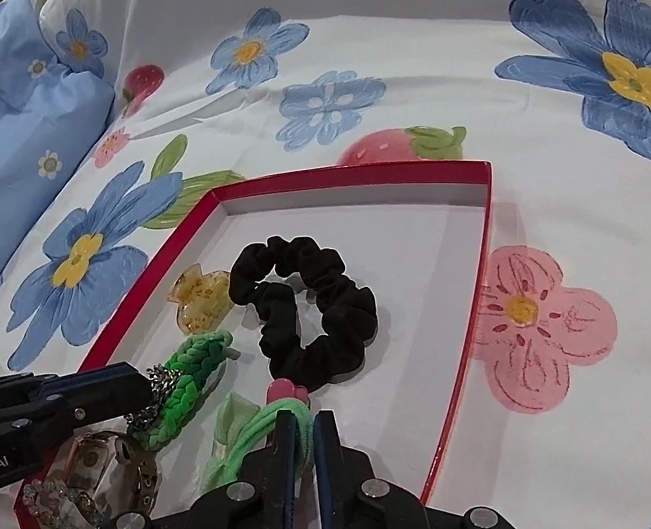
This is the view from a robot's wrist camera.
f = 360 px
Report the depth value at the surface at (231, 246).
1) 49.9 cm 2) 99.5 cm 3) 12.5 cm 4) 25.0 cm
4
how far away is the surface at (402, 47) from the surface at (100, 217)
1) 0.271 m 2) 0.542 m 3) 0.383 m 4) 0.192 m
3
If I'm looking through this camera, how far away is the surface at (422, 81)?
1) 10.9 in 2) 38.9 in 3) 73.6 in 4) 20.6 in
1
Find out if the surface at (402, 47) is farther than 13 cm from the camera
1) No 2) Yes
2
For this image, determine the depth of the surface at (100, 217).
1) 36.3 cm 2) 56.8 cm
1
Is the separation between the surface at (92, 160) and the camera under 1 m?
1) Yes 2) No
1
